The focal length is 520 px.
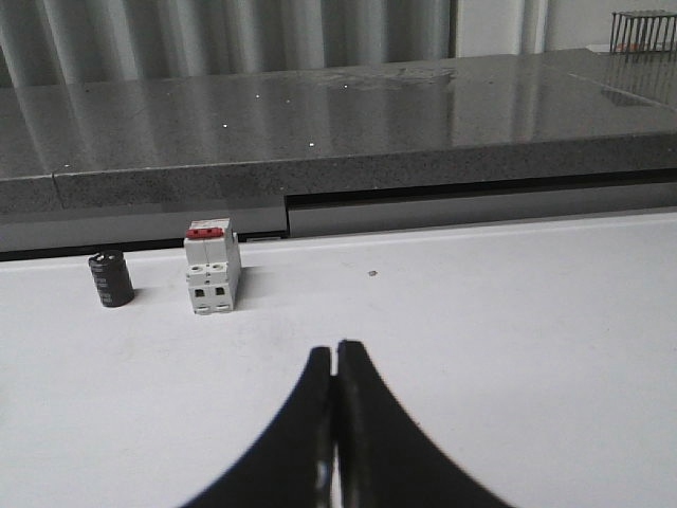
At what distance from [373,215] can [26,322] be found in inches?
14.17

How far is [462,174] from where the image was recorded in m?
0.550

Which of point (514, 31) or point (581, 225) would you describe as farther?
point (514, 31)

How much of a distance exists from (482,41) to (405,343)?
837mm

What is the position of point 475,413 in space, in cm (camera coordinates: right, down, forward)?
(9.2, 11.2, 34.4)

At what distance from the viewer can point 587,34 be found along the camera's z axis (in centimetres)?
105.4

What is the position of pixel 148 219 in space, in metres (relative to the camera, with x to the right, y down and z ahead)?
(-0.207, -0.025, 0.580)

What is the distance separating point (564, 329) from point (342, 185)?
0.838 feet

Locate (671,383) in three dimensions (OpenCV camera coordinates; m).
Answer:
(0.227, 0.096, 0.355)

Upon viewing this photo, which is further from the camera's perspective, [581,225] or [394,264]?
[581,225]

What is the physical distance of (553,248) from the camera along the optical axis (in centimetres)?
53.2

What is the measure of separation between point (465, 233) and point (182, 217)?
31.4cm

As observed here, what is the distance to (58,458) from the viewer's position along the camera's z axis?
33.5 cm

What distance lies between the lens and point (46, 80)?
1037 mm

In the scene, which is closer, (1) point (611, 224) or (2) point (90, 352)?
(2) point (90, 352)

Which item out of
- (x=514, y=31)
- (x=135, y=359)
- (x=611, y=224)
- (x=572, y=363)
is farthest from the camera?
(x=514, y=31)

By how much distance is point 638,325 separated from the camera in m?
0.414

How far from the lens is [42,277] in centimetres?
55.2

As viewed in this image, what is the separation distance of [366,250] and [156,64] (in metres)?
0.705

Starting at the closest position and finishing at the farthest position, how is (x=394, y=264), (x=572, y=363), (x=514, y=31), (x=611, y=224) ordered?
(x=572, y=363)
(x=394, y=264)
(x=611, y=224)
(x=514, y=31)

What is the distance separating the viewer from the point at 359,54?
1045 mm

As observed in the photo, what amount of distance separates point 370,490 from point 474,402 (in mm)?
311

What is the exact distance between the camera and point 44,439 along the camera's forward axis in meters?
0.349
